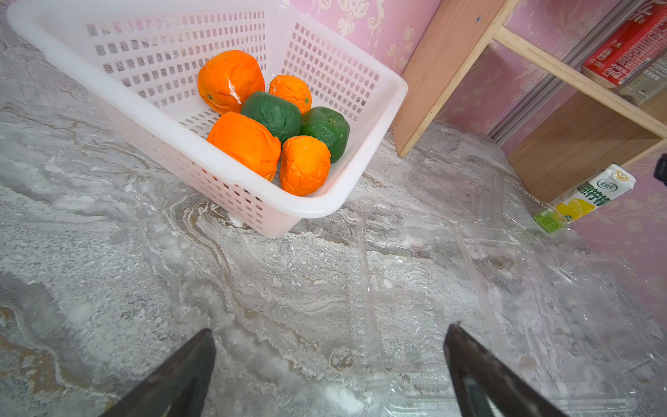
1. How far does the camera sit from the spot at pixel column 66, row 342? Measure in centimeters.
approx. 15 centimeters
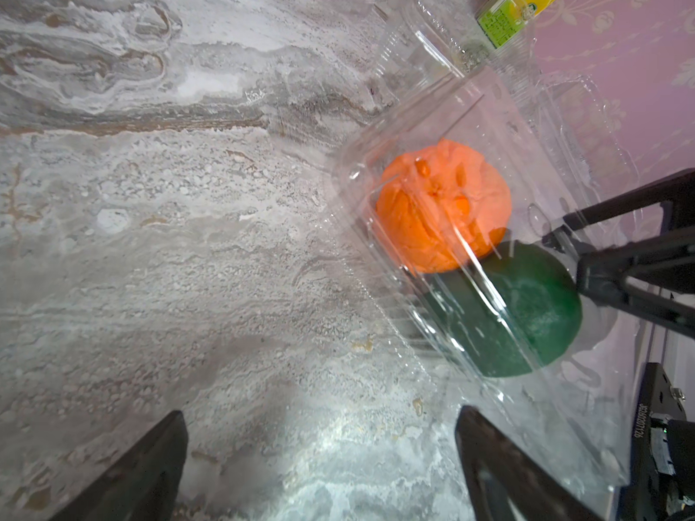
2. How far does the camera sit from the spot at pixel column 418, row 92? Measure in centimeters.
approx. 25 centimeters
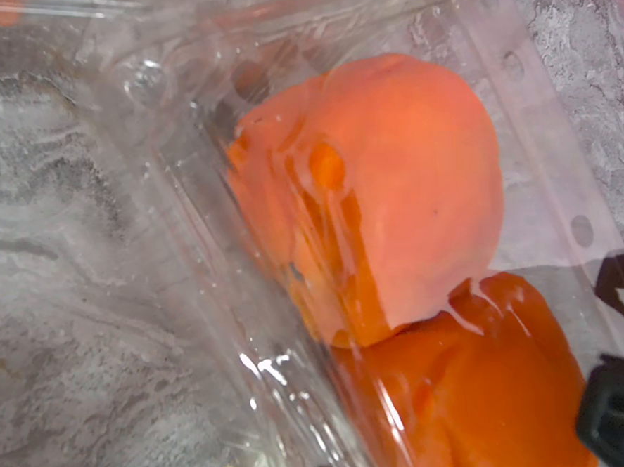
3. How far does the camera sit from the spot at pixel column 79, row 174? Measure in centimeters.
approx. 13 centimeters
